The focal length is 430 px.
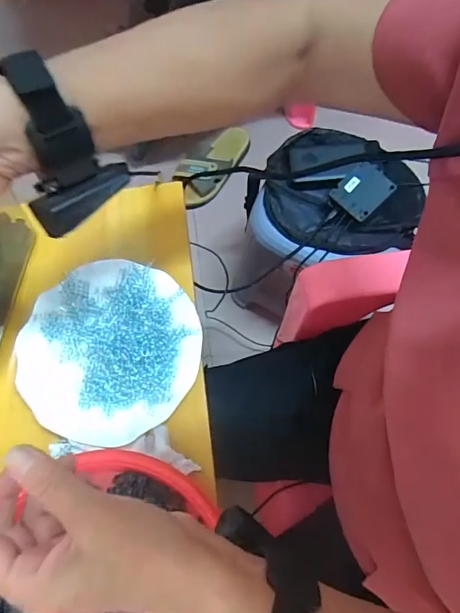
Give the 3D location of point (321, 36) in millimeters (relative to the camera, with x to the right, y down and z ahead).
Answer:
(60, -176, 281)

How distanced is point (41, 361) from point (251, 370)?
244 mm

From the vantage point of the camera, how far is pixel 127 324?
45.1 centimetres

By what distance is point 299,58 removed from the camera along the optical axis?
28.7 centimetres

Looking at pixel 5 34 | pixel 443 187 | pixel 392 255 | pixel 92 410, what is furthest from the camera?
pixel 5 34

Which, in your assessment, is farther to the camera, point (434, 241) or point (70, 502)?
point (434, 241)

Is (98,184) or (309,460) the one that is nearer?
(98,184)

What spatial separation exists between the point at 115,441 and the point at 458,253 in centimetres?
32.6

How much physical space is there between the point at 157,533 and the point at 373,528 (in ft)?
0.922

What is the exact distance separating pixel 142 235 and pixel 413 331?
0.317 meters

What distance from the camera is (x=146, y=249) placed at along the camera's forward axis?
493 mm

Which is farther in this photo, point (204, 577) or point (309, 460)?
point (309, 460)

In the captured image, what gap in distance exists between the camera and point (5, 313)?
488 mm

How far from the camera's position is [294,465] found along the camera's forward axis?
54.0cm

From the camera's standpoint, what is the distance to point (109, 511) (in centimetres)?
21.6

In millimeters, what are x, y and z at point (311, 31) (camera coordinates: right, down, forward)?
(53, -178, 281)

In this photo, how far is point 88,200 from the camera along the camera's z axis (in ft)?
0.992

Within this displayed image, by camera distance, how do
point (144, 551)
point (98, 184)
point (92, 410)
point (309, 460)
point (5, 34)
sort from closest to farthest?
point (144, 551) < point (98, 184) < point (92, 410) < point (309, 460) < point (5, 34)

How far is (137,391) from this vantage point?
0.427m

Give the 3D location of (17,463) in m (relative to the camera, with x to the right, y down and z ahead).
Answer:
(-0.111, 0.083, 0.227)

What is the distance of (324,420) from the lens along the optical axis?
53.7 cm

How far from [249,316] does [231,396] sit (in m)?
0.466

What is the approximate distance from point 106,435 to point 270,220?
0.452 metres
